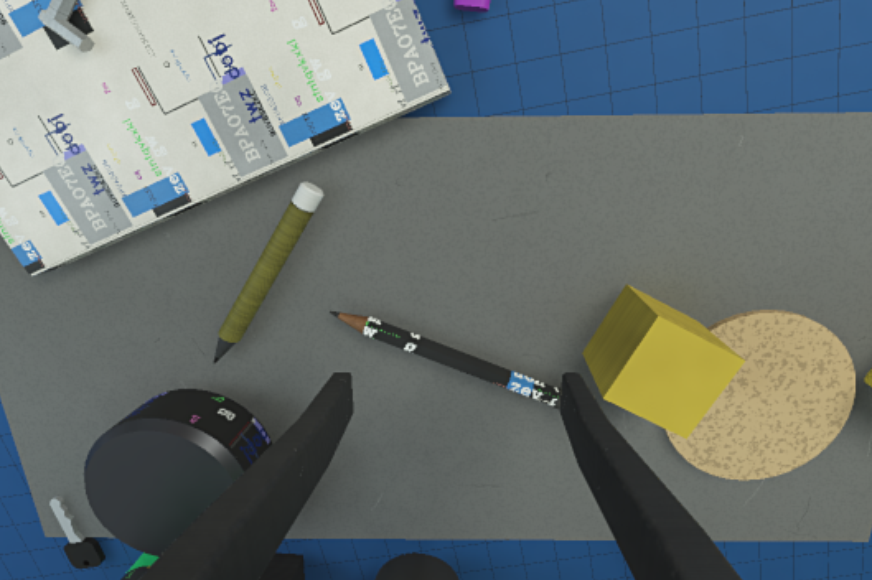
<question>how far is the coaster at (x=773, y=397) off the gripper centerline, left or right in mm? Return JSON. Positive means right.</question>
<answer>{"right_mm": 167}</answer>
<question>Along the gripper's pointing direction, would the cube at (x=658, y=363) lie beyond a 40 mm advance? Return JSON.</question>
<answer>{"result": false}</answer>
<question>Please report the up or down distance, in the wrist camera image, between the gripper's pointing line and the can. Give it in mm. Return JSON. Positive means up.</question>
<answer>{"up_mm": -60}</answer>
<question>Compute the lateral displacement of the cube at (x=658, y=363) from the center of the fingertips. Give it in mm. Return JSON. Count right as positive.</question>
<answer>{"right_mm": 85}</answer>
<question>Based on the wrist camera, what up or down move of the end effector aligns it with the marker at (x=267, y=266) in mm? Return JSON. Use signs: + is up.</question>
<answer>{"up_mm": 35}</answer>
